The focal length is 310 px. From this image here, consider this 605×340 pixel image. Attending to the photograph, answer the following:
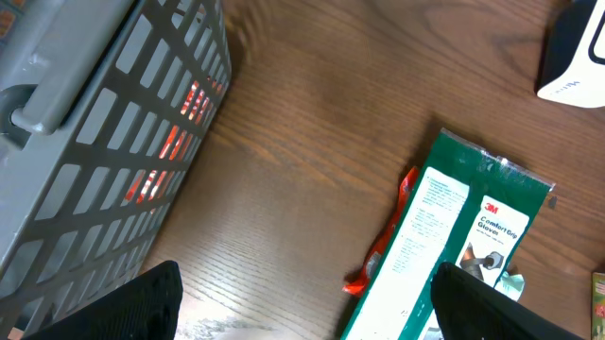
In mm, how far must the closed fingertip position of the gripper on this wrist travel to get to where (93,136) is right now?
115

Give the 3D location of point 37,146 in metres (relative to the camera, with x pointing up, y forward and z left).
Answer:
(0.007, 0.097, 0.085)

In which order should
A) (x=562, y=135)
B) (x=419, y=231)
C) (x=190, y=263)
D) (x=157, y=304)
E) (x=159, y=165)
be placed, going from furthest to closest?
1. (x=562, y=135)
2. (x=190, y=263)
3. (x=419, y=231)
4. (x=159, y=165)
5. (x=157, y=304)

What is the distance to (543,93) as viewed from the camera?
1.251 ft

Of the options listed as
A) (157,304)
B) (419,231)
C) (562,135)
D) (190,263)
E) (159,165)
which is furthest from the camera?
(562,135)

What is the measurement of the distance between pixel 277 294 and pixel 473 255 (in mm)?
223

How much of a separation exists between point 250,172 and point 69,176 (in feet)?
0.78

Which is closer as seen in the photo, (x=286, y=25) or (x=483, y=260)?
(x=483, y=260)

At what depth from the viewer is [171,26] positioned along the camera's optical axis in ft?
0.52

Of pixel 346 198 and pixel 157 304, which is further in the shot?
pixel 346 198

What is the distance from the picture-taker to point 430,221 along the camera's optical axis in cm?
32.5

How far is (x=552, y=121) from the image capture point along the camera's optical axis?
39.0cm

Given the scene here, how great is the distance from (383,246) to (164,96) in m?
0.28

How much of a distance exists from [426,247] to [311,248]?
0.13 meters

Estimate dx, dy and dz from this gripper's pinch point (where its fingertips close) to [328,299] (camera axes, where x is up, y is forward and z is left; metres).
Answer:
(-0.121, 0.269, -0.029)

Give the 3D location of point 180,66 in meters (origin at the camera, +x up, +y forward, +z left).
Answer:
(0.064, 0.189, 0.077)

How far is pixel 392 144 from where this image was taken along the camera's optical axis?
1.242 feet

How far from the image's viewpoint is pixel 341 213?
371mm

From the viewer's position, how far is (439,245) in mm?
325

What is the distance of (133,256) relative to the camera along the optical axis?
0.28 meters

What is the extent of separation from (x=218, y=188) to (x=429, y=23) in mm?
337

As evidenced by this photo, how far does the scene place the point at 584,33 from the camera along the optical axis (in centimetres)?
32.6

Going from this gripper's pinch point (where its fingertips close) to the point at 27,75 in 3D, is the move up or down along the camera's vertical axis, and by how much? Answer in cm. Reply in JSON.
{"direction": "up", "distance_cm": 6.2}

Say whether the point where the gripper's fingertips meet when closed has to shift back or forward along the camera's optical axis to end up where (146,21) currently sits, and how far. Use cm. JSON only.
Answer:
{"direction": "forward", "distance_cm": 4.0}

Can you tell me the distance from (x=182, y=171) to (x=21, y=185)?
0.699ft

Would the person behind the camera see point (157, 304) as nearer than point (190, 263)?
Yes

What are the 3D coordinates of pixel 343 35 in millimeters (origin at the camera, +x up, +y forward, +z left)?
(169, 384, -49)
